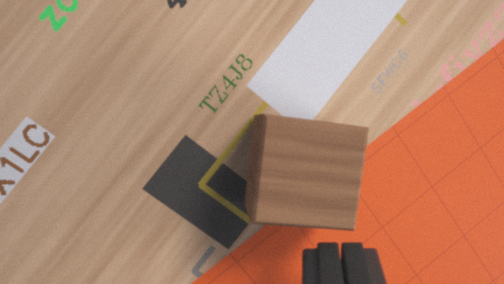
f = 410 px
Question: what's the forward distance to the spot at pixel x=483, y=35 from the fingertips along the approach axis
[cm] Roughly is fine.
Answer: 5 centimeters

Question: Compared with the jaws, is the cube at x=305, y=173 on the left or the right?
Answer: left

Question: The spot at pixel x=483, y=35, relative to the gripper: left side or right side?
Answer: right

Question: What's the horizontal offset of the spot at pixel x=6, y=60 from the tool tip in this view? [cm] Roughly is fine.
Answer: 10 centimeters left

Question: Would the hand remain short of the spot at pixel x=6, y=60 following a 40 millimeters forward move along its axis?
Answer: no

